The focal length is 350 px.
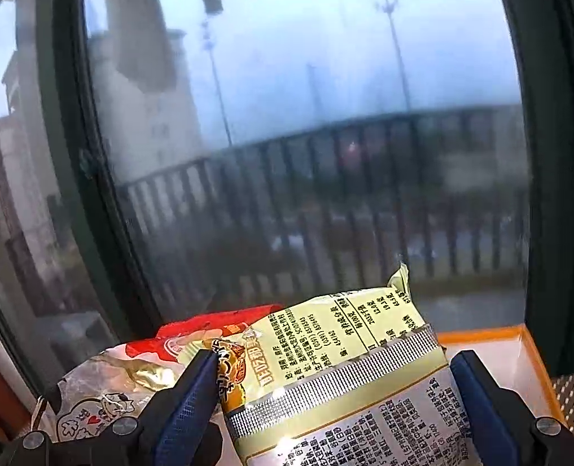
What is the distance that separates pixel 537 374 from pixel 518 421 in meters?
0.211

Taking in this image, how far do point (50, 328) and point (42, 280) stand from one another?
0.265 metres

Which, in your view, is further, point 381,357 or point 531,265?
point 531,265

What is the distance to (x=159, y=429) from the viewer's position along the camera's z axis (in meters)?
0.071

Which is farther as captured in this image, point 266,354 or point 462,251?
point 462,251

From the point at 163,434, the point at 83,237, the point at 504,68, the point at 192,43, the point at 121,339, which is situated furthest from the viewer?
the point at 121,339

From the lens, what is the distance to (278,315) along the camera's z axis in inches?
4.73

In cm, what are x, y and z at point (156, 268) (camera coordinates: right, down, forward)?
(-26.2, 6.6, 65.5)

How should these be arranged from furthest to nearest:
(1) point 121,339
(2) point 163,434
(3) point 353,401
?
(1) point 121,339 → (3) point 353,401 → (2) point 163,434

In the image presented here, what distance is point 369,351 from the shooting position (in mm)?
102

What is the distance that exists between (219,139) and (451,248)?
0.394 meters

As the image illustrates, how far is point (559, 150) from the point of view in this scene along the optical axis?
14.14 inches

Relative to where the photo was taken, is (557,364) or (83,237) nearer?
(557,364)

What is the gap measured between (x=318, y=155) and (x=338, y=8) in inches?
8.72

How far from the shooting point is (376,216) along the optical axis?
0.498 m

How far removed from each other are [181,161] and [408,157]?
0.359m

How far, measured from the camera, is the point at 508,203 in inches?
16.92

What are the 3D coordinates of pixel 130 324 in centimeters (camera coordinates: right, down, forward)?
(-31.8, 17.3, 62.9)

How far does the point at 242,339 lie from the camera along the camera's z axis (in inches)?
4.51

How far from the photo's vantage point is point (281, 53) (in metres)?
0.453

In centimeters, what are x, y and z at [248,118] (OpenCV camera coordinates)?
(-6.1, -17.2, 50.1)

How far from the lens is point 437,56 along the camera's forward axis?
39.4 centimetres

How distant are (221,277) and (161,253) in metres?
0.133
